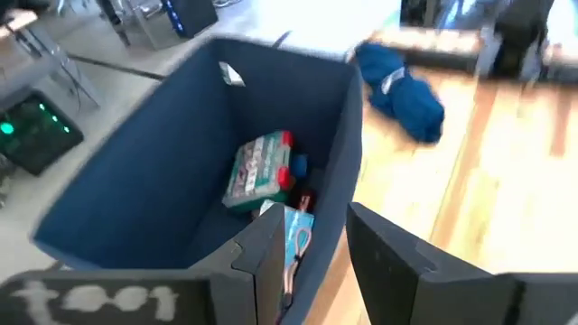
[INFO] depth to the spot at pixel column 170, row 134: 45.8 cm
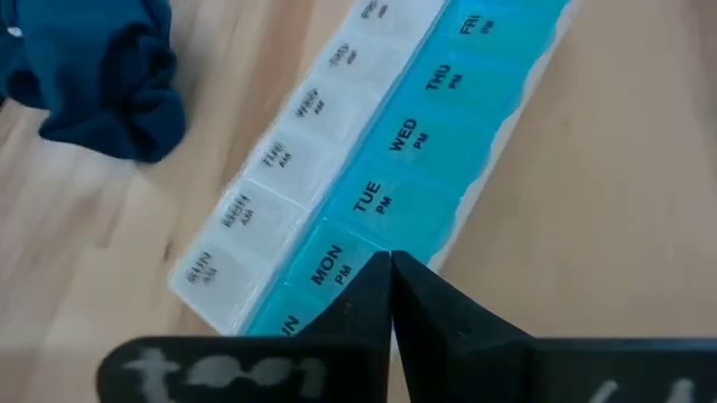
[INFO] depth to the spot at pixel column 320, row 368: 3.5 cm
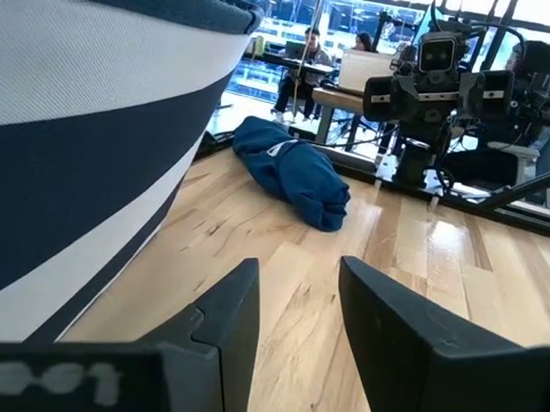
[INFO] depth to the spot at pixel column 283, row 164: 58.0 cm
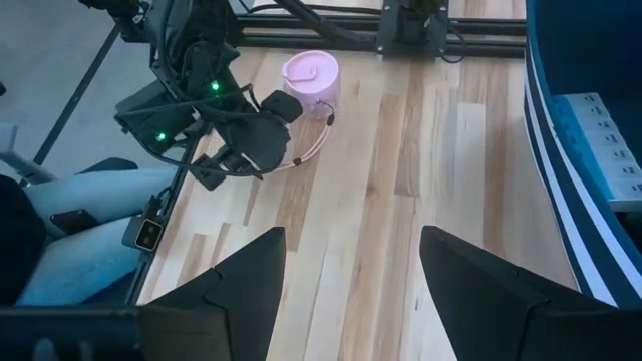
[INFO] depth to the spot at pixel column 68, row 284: 69.6 cm
